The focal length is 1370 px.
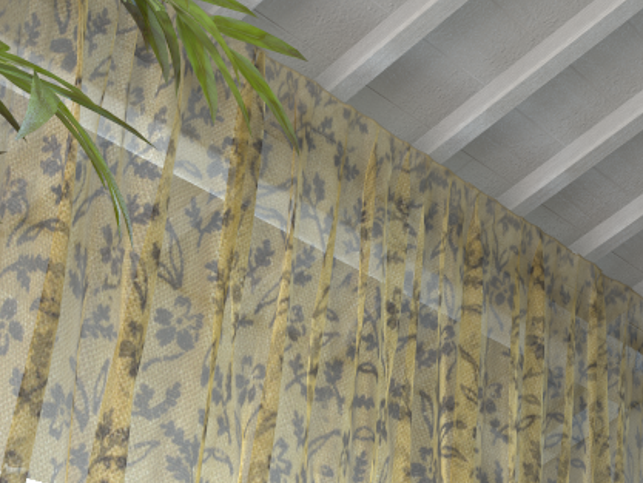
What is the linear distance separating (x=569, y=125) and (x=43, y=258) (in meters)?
4.93

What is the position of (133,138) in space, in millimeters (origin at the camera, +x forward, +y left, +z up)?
(8381, 1115, 612)

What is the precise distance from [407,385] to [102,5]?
17.4ft

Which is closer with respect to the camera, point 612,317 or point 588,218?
point 588,218

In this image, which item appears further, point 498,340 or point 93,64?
point 498,340

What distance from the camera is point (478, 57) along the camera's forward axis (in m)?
3.79

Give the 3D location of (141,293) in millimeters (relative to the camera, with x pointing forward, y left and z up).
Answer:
(12265, 1580, -469)

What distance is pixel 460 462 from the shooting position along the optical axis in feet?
39.2

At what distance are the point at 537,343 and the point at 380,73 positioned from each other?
10403 millimetres

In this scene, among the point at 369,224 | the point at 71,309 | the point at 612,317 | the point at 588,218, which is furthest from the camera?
the point at 369,224

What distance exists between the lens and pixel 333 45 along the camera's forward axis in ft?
11.9

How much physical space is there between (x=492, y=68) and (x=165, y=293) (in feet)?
16.6

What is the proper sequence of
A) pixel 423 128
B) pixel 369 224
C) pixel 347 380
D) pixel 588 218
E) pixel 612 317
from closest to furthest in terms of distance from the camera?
pixel 423 128 → pixel 588 218 → pixel 347 380 → pixel 612 317 → pixel 369 224

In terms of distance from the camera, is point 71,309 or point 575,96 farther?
point 71,309

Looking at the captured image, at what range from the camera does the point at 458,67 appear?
380cm

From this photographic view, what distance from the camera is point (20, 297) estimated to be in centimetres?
828

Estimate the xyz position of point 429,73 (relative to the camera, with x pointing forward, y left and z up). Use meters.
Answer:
(3.79, -0.30, 0.46)

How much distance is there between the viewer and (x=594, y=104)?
404 cm

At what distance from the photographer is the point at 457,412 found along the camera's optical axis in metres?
11.7

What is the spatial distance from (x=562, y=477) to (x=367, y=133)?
506cm

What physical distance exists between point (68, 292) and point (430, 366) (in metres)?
2.47

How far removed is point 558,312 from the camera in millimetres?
9168

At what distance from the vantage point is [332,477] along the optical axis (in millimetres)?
8144
